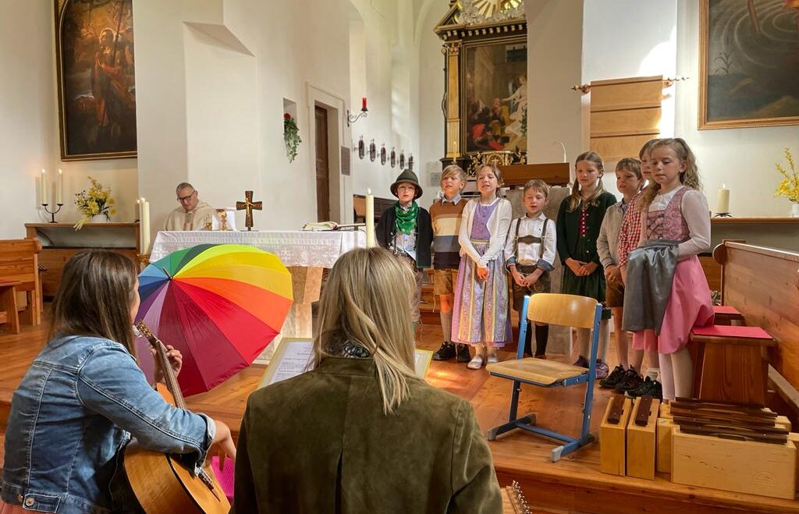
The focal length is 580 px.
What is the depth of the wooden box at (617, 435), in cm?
245.7
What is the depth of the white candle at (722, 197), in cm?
569.1
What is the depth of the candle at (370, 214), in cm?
329.9
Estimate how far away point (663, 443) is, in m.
2.439
